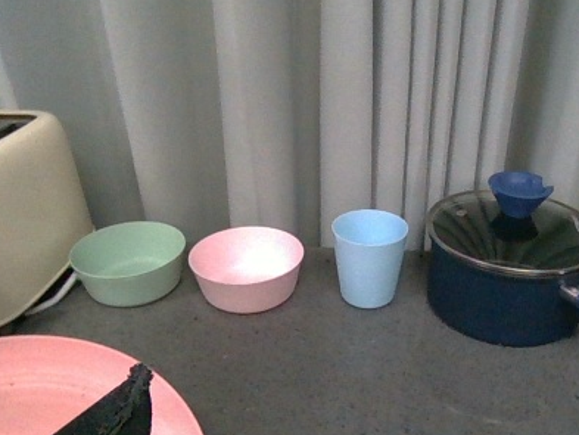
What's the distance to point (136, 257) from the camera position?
approx. 67.7 centimetres

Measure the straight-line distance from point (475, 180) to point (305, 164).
approx. 19.5 centimetres

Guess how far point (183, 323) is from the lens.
approx. 57.8 centimetres

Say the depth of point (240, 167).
approx. 67.5 centimetres

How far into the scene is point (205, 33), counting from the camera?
approx. 64.1 centimetres

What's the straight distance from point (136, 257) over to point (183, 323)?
approx. 13.4 centimetres

